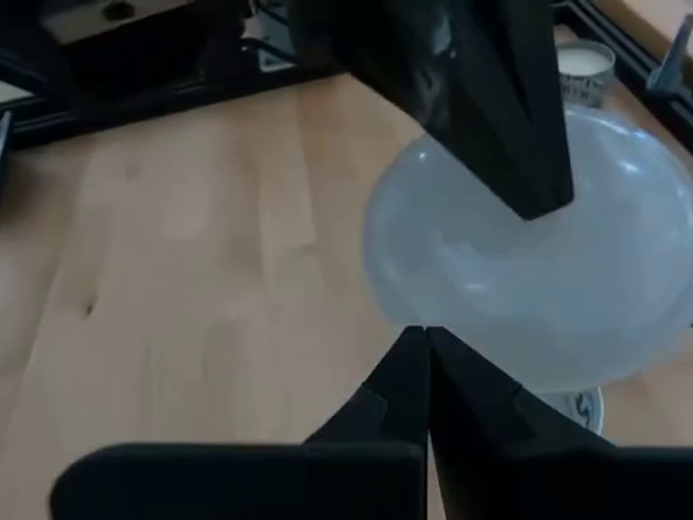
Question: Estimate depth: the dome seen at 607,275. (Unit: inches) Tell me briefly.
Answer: The dome seen at 607,275 sits about 4.6 inches away.

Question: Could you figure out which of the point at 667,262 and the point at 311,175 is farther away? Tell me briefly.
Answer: The point at 311,175, by depth.

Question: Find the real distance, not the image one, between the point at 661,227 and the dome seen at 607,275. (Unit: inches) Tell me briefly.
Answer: Just about 0.8 inches.

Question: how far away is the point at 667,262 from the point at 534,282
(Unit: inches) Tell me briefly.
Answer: Best guess: 1.3 inches.

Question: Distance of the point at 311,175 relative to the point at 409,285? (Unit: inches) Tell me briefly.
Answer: Roughly 11.6 inches.

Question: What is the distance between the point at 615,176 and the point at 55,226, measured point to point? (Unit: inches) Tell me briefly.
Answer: Close to 17.6 inches.

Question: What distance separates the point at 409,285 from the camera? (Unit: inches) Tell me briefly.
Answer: Around 5.0 inches.

